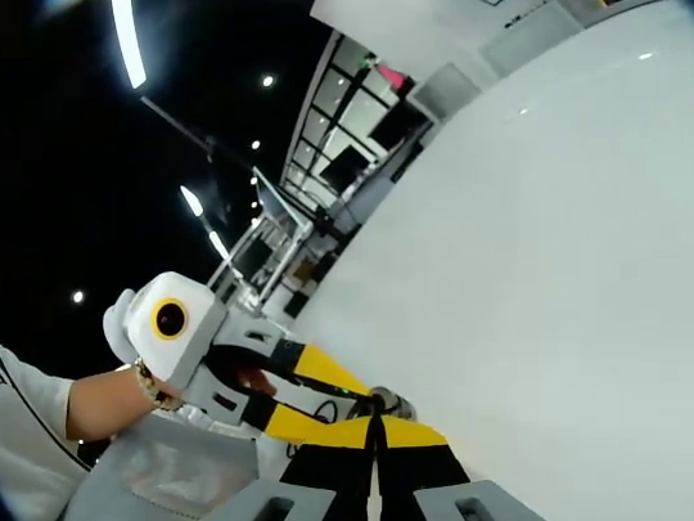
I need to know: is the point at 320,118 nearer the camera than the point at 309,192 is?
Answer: Yes.
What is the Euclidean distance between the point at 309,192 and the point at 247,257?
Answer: Approximately 2.37 m.
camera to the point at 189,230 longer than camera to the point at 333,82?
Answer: Yes.
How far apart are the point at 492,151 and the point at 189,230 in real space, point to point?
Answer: Approximately 4.50 m.
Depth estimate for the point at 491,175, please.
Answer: Approximately 0.26 m.
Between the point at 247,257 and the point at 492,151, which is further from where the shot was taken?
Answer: The point at 247,257.
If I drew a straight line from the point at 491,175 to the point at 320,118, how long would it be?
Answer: Approximately 4.33 m.
